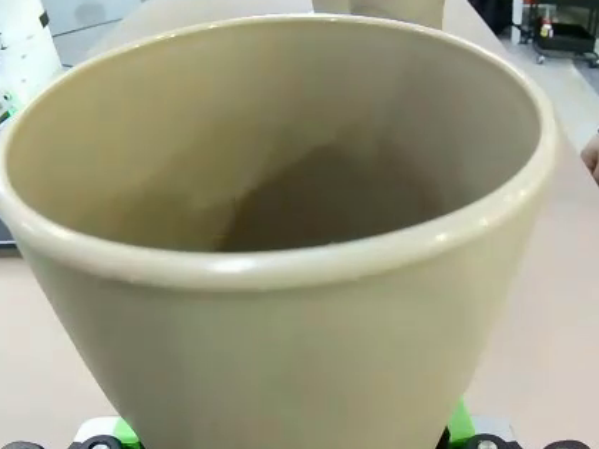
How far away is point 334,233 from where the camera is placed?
0.13m

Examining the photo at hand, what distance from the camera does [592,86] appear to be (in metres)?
2.29

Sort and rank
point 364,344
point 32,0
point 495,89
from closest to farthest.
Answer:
1. point 364,344
2. point 495,89
3. point 32,0

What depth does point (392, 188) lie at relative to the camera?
11.3cm

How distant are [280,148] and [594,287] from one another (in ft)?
0.86

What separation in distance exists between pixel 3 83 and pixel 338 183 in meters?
0.92

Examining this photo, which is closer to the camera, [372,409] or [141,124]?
[372,409]

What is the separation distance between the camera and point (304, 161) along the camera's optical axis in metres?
0.12

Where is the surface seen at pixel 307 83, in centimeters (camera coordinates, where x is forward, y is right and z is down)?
(10.9, 0.2, -3.0)

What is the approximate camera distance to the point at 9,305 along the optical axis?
32.4 cm

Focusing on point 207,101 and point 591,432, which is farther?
point 591,432

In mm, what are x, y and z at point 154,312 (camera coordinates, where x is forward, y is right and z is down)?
(49, -14, 9)

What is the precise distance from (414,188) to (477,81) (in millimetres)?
30

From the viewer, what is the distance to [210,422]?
0.06 metres

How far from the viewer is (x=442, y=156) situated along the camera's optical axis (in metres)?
0.10

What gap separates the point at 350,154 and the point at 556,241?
265mm

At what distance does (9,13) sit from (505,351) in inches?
34.72

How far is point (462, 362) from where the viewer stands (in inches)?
2.73

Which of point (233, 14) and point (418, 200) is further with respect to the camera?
point (233, 14)

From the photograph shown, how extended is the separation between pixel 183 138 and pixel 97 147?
0.02m

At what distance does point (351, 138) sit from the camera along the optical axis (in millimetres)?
112

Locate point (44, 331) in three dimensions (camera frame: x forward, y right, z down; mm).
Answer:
(304, -165, 69)

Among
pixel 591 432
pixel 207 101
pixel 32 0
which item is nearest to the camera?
pixel 207 101
